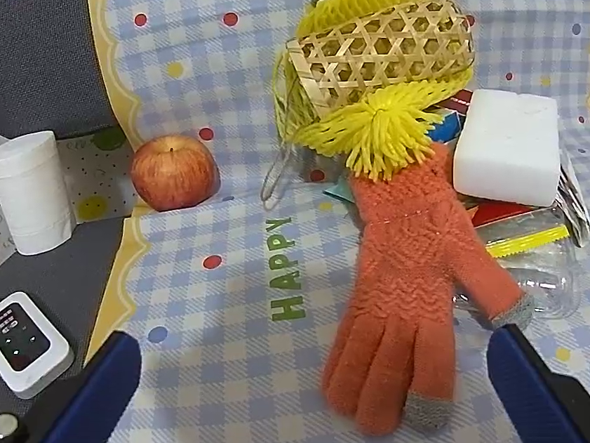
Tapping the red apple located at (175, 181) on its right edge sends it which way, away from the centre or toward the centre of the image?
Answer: away from the centre
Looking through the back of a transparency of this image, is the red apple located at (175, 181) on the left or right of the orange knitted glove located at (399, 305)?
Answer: right
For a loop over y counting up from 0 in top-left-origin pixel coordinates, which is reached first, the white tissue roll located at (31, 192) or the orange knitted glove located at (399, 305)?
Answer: the white tissue roll
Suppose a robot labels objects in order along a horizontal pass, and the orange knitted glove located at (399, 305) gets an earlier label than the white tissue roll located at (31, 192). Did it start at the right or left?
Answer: right
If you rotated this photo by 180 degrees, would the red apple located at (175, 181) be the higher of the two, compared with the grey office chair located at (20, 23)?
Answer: yes
